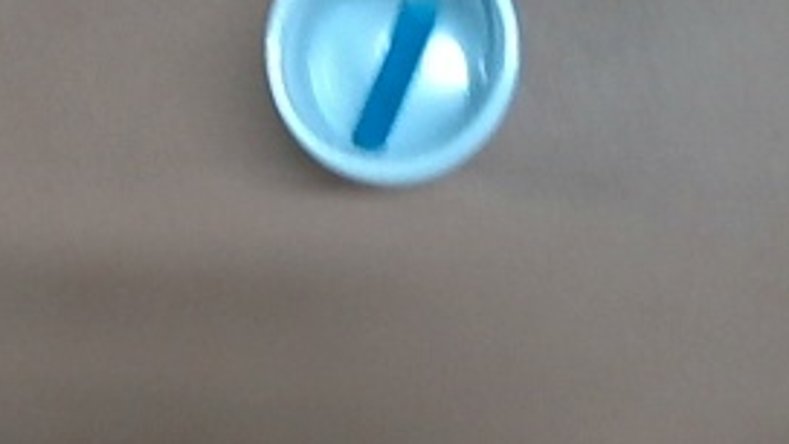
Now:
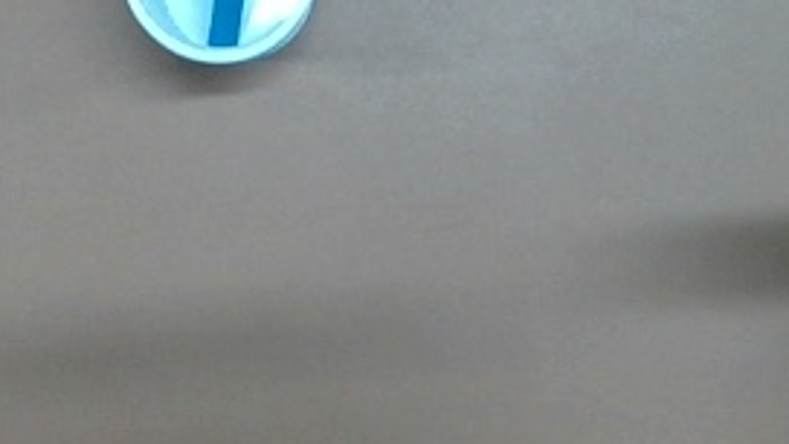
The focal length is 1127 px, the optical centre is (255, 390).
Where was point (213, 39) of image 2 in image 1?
[358, 135]
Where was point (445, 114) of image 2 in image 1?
[620, 259]
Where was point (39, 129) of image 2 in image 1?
[136, 202]
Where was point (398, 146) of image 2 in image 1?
[558, 287]
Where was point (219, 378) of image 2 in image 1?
out of view
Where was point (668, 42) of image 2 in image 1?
out of view
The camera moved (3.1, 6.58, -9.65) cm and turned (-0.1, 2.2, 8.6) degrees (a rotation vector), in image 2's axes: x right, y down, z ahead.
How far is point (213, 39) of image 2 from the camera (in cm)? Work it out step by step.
Match in image 1: (358, 135)
Lens distortion: small
With the camera's turn undone = (358, 135) rotated by (0.1, -2.2, -8.6) degrees = (275, 124)
Parallax in y = 124 - 39 = 85 px
Pixels from centre = 124 - 390 = -266 px
Depth = (focal length × move down - pixels from centre × move ahead) / parallax = (1127 × 6.58 - (-266) × (-9.65)) / 85 = (7415.66 - 2566.9) / 85 = 4848.76 / 85 = 57.0 cm
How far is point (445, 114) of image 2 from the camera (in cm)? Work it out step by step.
Match in image 1: (620, 259)
Lens distortion: small
With the camera's turn undone = (620, 259) rotated by (0.1, -2.2, -8.6) degrees = (550, 209)
Parallax in x = 550 - 445 = 105 px
Pixels from centre = 550 - 255 = 295 px
Depth = (focal length × move right - pixels from centre × move ahead) / parallax = (1127 × 3.1 - 295 × (-9.65)) / 105 = (3493.7 - (-2846.75)) / 105 = 6340.45 / 105 = 60.4 cm
